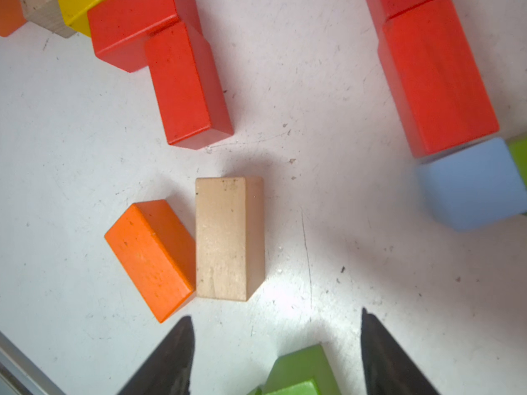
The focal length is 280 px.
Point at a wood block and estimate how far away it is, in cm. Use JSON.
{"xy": [231, 235], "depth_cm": 14.5}
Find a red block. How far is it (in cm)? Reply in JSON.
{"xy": [444, 106], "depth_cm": 11.9}
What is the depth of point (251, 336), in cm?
17.2
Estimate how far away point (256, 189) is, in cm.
15.6
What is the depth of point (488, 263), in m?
0.141
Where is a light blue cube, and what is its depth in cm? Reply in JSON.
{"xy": [472, 183], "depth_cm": 11.5}
